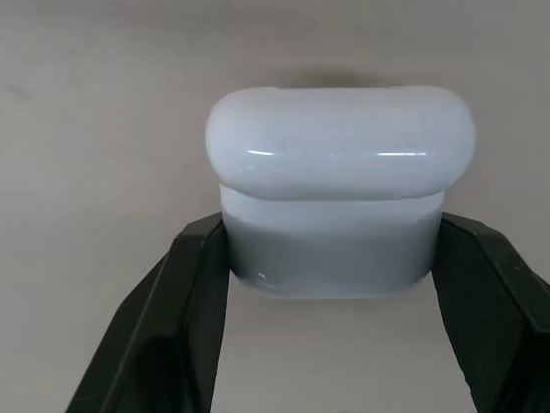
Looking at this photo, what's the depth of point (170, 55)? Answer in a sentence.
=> Measured from the camera, point (170, 55) is 98 mm away.
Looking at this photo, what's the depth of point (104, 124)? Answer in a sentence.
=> Measured from the camera, point (104, 124) is 104 mm away.
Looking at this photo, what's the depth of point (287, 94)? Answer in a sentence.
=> Measured from the camera, point (287, 94) is 76 mm away.
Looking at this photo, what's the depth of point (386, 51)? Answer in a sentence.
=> Measured from the camera, point (386, 51) is 95 mm away.
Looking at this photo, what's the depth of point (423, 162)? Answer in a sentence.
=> Measured from the camera, point (423, 162) is 70 mm away.
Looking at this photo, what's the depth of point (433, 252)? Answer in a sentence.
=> Measured from the camera, point (433, 252) is 88 mm away.
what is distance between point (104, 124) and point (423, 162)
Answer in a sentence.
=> distance from point (104, 124) to point (423, 162) is roughly 81 mm
